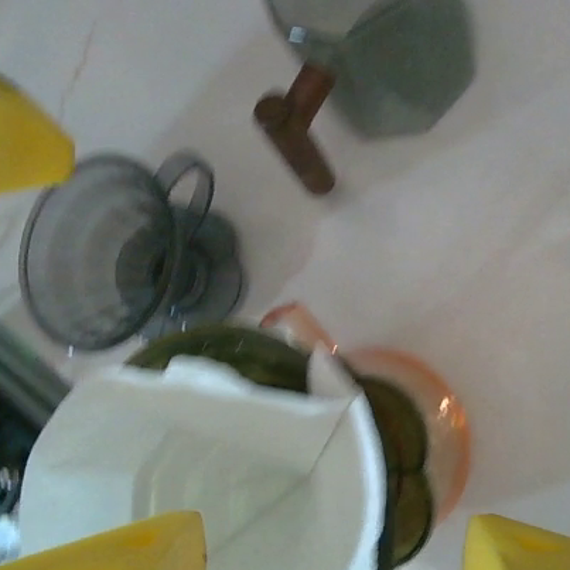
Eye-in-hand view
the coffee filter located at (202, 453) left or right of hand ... Left
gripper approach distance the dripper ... 10.3 cm
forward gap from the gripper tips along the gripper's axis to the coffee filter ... 7.5 cm
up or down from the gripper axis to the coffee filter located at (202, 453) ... Down
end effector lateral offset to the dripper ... Right 2.3 cm
